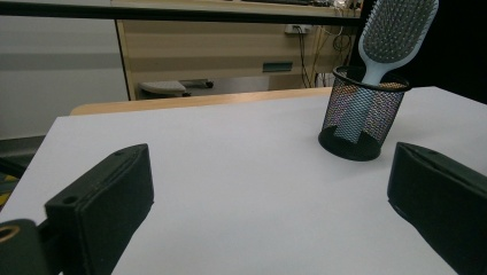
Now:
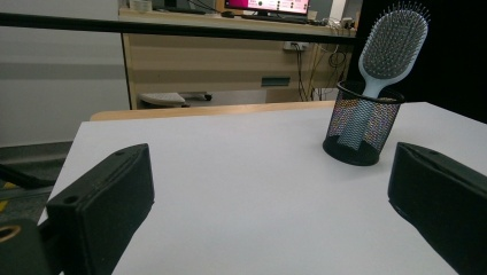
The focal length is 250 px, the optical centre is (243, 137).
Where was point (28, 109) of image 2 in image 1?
[24, 101]
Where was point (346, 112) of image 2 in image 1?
[343, 102]
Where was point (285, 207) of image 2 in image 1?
[270, 212]
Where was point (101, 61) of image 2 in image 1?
[96, 49]
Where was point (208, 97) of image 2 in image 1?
[209, 85]
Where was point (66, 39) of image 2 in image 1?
[57, 27]
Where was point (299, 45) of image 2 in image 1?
[301, 28]
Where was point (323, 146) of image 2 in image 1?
[318, 138]
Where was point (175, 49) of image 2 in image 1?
[171, 36]
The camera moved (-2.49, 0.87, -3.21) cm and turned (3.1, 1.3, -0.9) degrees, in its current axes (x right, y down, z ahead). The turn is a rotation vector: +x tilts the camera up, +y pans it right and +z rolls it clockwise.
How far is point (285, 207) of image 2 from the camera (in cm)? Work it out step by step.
Same point in image 1: (270, 212)
Lens distortion: small
Without the rotation = (270, 212) rotated by (-3.1, -1.3, 0.9) degrees = (263, 227)
Shift in x = 263 - 285 = -22 px
Pixels from centre = 263 - 243 = 20 px
Depth = (focal length · move right - pixels from centre · move ahead) / shift = (250 · (-2.49) - 20 · (-3.21)) / (-22) = (-622.5 - (-64.2)) / (-22) = -558.3 / (-22) = 25.4 cm
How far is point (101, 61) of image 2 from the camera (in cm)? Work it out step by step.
Same point in image 1: (96, 49)
Lens distortion: small
Without the rotation = (96, 49) rotated by (-3.1, -1.3, 0.9) degrees = (92, 61)
Shift in x = 92 - 101 = -9 px, too small to triangulate
Estimated depth ≈ 121.4 cm
